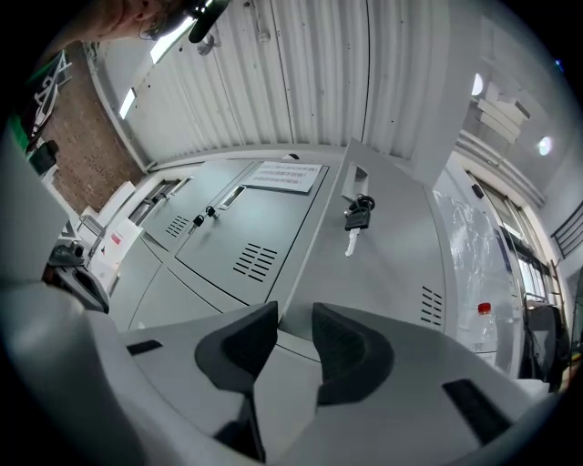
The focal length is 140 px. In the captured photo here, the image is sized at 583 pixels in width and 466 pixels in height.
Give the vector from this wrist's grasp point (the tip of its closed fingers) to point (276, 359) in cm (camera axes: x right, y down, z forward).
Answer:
(-1.7, 11.3, 4.0)

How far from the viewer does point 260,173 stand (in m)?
0.414

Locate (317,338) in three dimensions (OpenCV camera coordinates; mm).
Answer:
(19, 82, 95)

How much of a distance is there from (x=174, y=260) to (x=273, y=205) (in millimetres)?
274

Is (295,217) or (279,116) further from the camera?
(279,116)

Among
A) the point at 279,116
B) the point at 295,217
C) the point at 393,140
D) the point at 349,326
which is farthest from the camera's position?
the point at 279,116

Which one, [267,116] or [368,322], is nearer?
[368,322]

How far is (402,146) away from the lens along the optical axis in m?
0.955

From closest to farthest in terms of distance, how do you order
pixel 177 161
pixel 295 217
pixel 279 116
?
pixel 295 217, pixel 279 116, pixel 177 161

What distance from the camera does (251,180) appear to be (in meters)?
0.395

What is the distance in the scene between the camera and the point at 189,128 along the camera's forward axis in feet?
5.131

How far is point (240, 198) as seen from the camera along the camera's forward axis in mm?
352

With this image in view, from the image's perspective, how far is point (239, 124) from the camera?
1363 millimetres

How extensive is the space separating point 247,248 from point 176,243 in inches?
8.56

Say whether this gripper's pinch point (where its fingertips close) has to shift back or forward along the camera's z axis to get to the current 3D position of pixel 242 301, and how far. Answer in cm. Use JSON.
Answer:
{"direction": "forward", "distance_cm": 9.2}

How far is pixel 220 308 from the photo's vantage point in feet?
0.637

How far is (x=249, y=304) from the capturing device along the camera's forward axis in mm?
195

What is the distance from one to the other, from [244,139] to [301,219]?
1.870 meters

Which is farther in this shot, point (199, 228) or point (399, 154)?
point (399, 154)

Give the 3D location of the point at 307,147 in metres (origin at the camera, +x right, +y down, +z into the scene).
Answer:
(0.135, -0.904, 1.266)

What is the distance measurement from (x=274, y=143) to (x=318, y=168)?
142.7 centimetres

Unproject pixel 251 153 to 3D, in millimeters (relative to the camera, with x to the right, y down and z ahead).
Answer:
(-501, -979, 1447)

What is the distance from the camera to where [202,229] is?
30.5 cm

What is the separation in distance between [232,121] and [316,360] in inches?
85.18

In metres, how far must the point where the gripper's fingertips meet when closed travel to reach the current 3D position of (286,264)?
0.122

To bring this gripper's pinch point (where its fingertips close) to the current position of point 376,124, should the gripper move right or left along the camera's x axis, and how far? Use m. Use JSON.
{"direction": "right", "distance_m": 0.743}

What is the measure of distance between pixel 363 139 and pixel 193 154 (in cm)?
272.3
